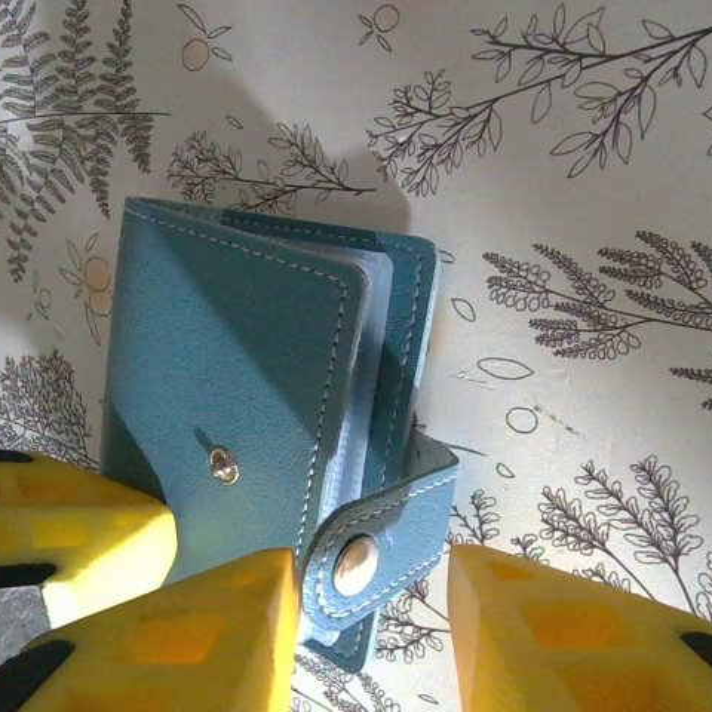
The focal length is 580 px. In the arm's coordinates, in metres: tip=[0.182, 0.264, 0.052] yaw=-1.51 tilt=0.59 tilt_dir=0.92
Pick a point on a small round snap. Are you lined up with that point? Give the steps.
Small round snap: pixel (356, 562)
Where the gripper would land: (381, 568)
Gap right in the image ≈ -0.003 m
Gap up in the image ≈ 0.002 m
Image right, in the arm's axes = (cos(yaw), sin(yaw)) = (cos(-1.51), sin(-1.51)) = (0.061, -0.998)
Image up, in the arm's axes = (-sin(yaw), cos(yaw)) = (0.998, 0.061)
Move = gap right * image right + gap up * image up = -0.003 * (0.061, -0.998) + 0.002 * (0.998, 0.061) = (0.002, 0.003) m
Goal = tip + move = (0.182, 0.264) + (0.002, 0.003) = (0.184, 0.267) m
Length of the move = sqrt(0.002^2 + 0.003^2) = 0.004 m
Lined up (within 0.02 m)? 0.004 < 0.02, so yes
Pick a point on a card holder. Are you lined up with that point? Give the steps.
Card holder: pixel (267, 344)
Where the gripper would land: (381, 568)
Gap right in the image ≈ -0.031 m
Gap up in the image ≈ 0.037 m
Image right, in the arm's axes = (cos(yaw), sin(yaw)) = (cos(-1.51), sin(-1.51)) = (0.061, -0.998)
Image up, in the arm's axes = (-sin(yaw), cos(yaw)) = (0.998, 0.061)
Move = gap right * image right + gap up * image up = -0.031 * (0.061, -0.998) + 0.037 * (0.998, 0.061) = (0.035, 0.033) m
Goal = tip + move = (0.182, 0.264) + (0.035, 0.033) = (0.217, 0.297) m
Length of the move = sqrt(0.035^2 + 0.033^2) = 0.048 m
Lined up (within 0.02 m)? 0.048 >= 0.02, so no
